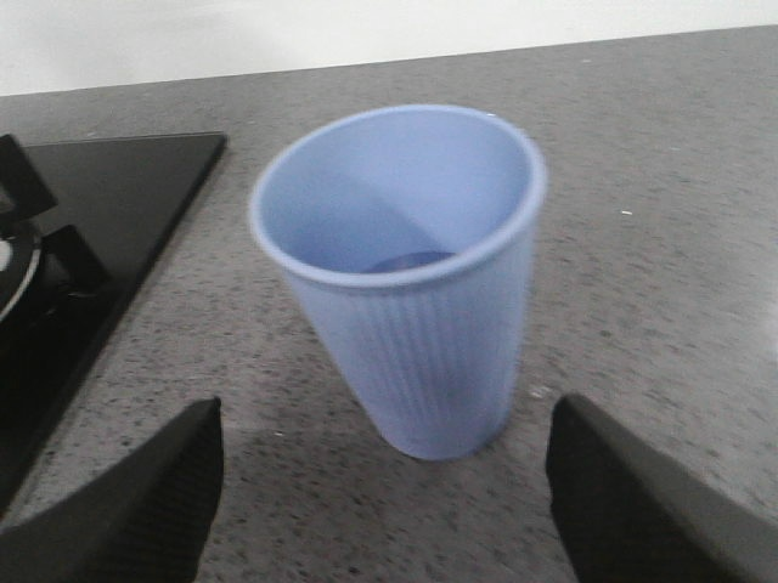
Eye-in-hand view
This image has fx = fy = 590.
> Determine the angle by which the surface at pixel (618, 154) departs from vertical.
90°
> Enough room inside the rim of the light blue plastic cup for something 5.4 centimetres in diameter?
yep
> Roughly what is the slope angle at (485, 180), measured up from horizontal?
82°
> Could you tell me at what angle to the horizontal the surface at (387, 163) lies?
81°
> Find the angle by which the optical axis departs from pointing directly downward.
45°
